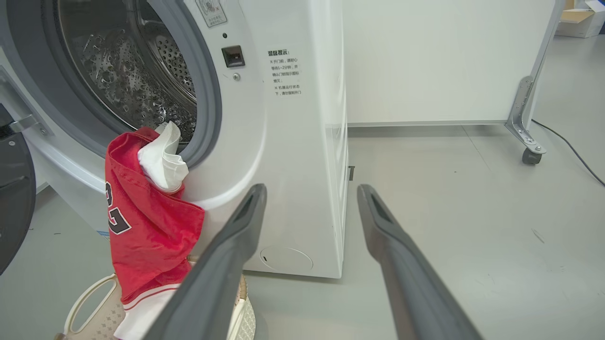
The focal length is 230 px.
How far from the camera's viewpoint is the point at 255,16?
18.1 cm

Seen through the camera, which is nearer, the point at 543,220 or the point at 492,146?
the point at 543,220

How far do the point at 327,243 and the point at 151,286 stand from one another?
0.289m

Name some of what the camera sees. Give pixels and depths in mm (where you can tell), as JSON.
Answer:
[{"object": "black cable", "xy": [576, 152]}, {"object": "caster", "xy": [532, 155], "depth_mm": 597}]

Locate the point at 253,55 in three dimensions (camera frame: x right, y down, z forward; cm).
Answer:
(-4.3, -12.0, 20.6)

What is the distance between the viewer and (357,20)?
601 mm

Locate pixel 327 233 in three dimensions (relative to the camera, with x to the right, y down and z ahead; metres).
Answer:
(0.038, 0.064, 0.341)

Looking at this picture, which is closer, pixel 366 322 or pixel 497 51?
pixel 366 322

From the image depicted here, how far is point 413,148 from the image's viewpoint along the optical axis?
2.466 feet

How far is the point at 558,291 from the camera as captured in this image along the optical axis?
1.203 feet

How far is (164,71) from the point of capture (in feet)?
1.720

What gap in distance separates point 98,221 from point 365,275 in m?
0.527

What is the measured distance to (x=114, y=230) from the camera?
0.327m

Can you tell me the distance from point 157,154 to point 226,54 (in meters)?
0.166

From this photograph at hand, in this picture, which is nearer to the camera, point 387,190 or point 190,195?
point 190,195

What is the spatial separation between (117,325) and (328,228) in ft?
1.246

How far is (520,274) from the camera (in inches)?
15.86

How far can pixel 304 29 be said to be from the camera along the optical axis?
7.18 inches
